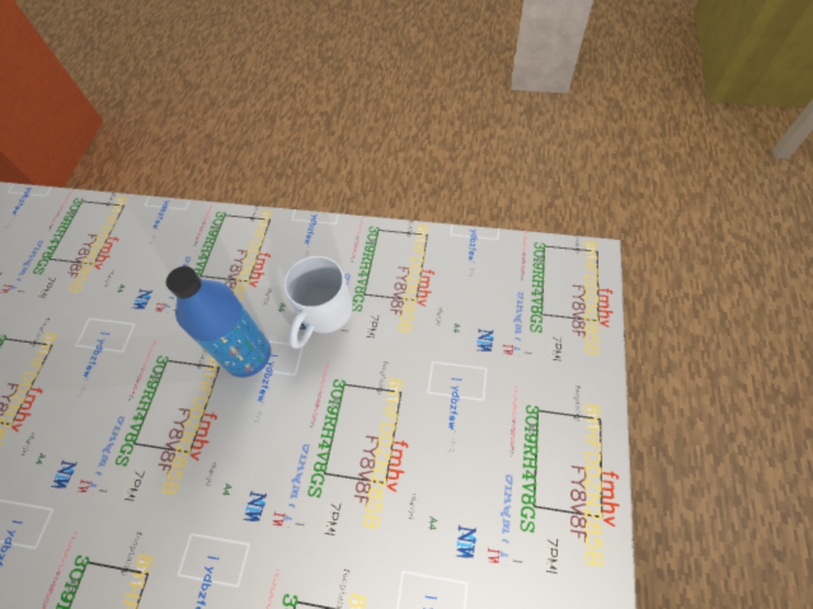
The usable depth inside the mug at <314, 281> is 7.2 centimeters.
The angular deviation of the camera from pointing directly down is 28 deg.
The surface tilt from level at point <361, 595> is 0 deg.
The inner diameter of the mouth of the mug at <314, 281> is 7.1 centimeters.
